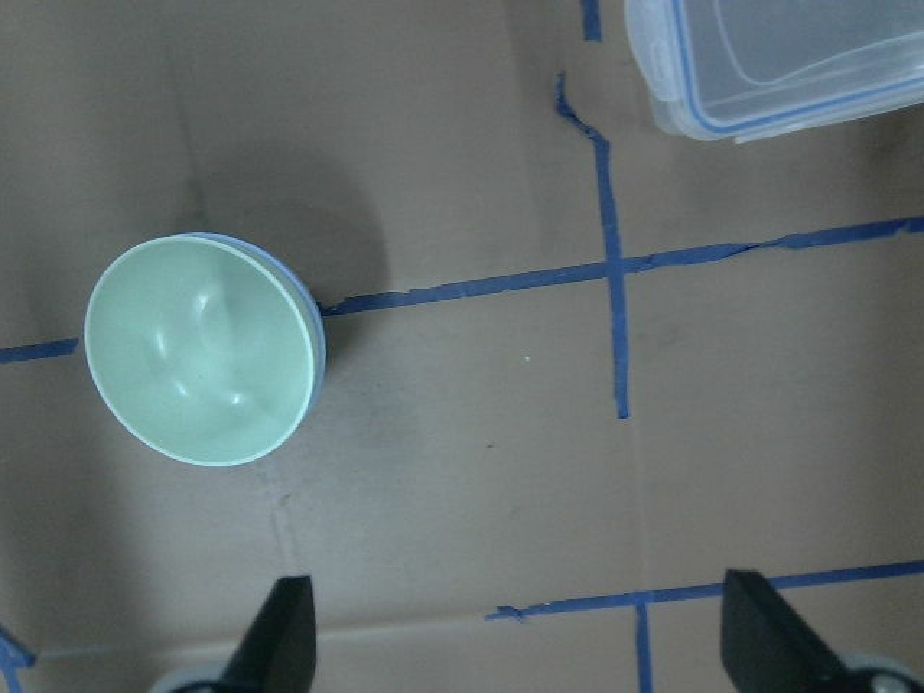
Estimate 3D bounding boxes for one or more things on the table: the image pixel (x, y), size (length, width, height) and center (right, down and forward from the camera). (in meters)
- light green bowl: [207, 348]; [0.135, 0.131, 0.071]; [-0.145, -0.001, 0.403] m

